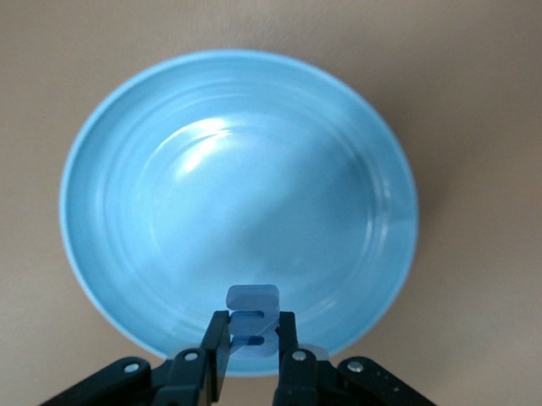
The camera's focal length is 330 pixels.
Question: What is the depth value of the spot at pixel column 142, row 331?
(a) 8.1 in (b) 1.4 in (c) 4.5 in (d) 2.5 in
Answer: (a) 8.1 in

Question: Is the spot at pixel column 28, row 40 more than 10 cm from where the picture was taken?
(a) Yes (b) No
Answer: (a) Yes

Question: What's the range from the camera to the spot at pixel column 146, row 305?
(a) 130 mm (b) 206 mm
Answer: (b) 206 mm

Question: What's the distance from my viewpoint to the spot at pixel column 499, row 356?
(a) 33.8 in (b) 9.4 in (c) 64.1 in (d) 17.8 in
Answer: (b) 9.4 in

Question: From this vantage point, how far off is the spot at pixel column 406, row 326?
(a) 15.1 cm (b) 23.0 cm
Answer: (b) 23.0 cm

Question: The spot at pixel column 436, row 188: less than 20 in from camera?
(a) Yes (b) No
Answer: (a) Yes

